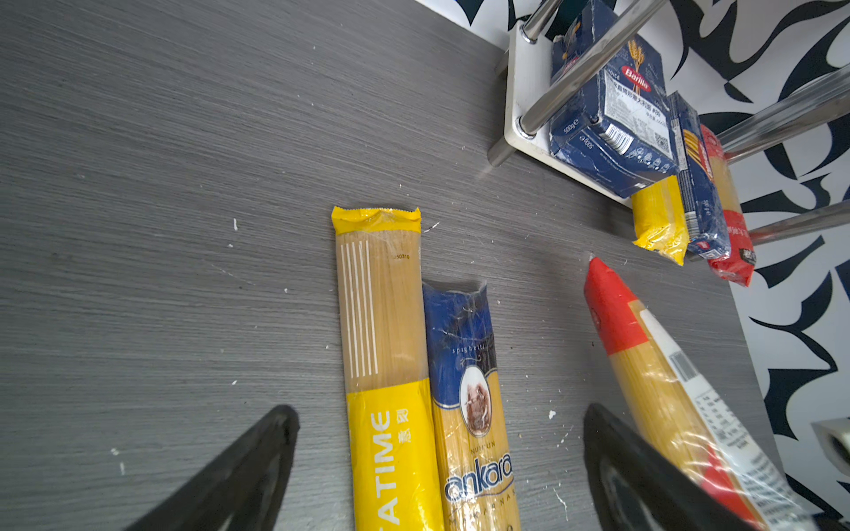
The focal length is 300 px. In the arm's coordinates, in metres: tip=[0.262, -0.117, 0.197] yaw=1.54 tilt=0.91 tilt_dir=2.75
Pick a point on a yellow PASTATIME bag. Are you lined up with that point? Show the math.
Yellow PASTATIME bag: at (386, 344)
Where the gripper would land, going straight down: (340, 394)
Offset right in the picture ≈ 0.029 m
Offset up in the picture ≈ 0.036 m
Picture right, in the arm's axes = (cos(yaw), sin(yaw)) = (cos(1.54), sin(1.54)) = (0.031, 1.000)
Picture up, in the arm's axes = (-sin(yaw), cos(yaw)) = (-1.000, 0.031)
Move = offset right · picture right + offset up · picture up = 0.029 · (0.031, 1.000) + 0.036 · (-1.000, 0.031) = (-0.035, 0.030) m
Target = tip + move = (0.262, -0.117) + (-0.035, 0.030) = (0.227, -0.087) m
Length of the move = √((-0.035)² + 0.030²) = 0.046 m
Lined up (within 0.02 m)? 0.046 ≥ 0.02, so no
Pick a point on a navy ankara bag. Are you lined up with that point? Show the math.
Navy ankara bag: at (469, 390)
Where the gripper would land, going straight down: (340, 394)
Offset right in the picture ≈ 0.112 m
Offset up in the picture ≈ 0.000 m
Picture right, in the arm's axes = (cos(yaw), sin(yaw)) = (cos(1.54), sin(1.54)) = (0.031, 1.000)
Picture up, in the arm's axes = (-sin(yaw), cos(yaw)) = (-1.000, 0.031)
Move = offset right · picture right + offset up · picture up = 0.112 · (0.031, 1.000) + 0.000 · (-1.000, 0.031) = (0.003, 0.112) m
Target = tip + move = (0.262, -0.117) + (0.003, 0.112) = (0.265, -0.005) m
Length of the move = √(0.003² + 0.112²) = 0.112 m
Lined up (within 0.02 m)? 0.112 ≥ 0.02, so no
